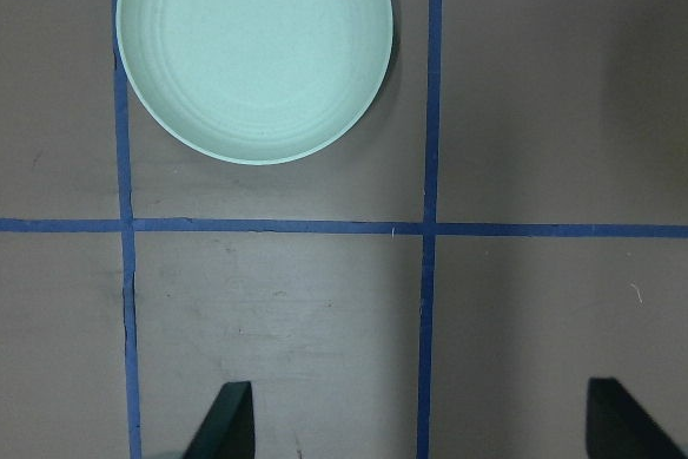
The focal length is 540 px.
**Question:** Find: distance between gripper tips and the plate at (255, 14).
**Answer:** Approximately 33.7cm.

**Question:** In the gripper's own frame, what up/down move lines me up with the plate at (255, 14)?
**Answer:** Up by 16.8cm.

